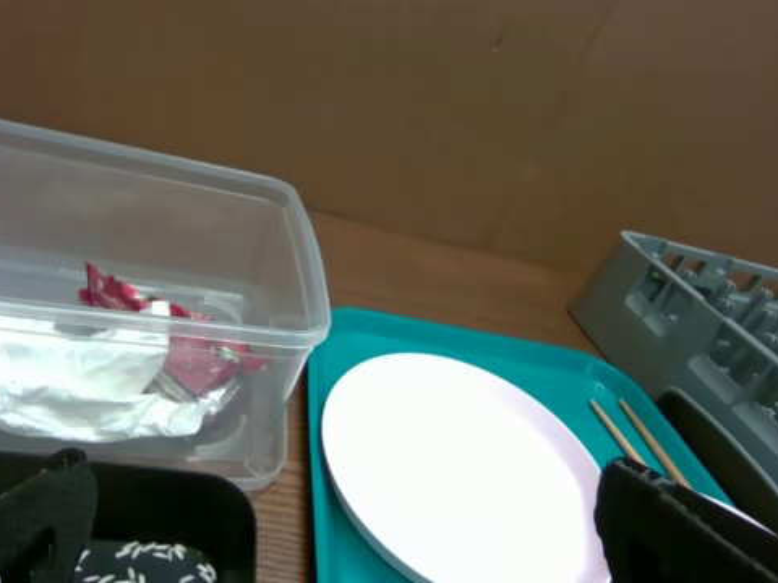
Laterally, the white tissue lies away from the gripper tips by 148 millimetres to the left.
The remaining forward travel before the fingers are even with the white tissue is 133 millimetres.
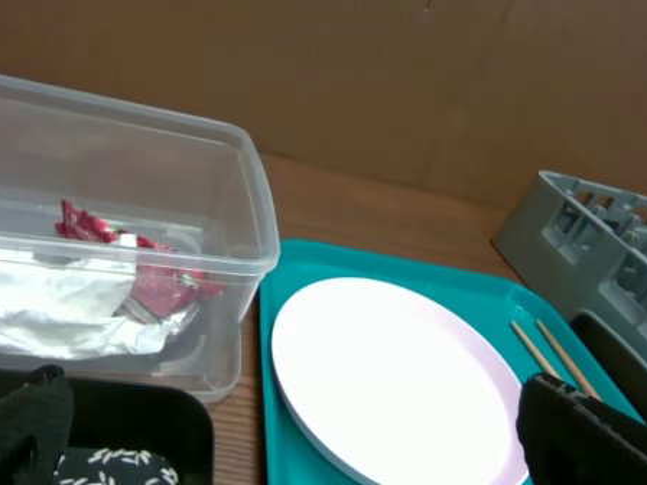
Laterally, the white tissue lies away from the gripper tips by 149 millimetres to the left.
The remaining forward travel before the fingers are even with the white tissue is 132 millimetres.
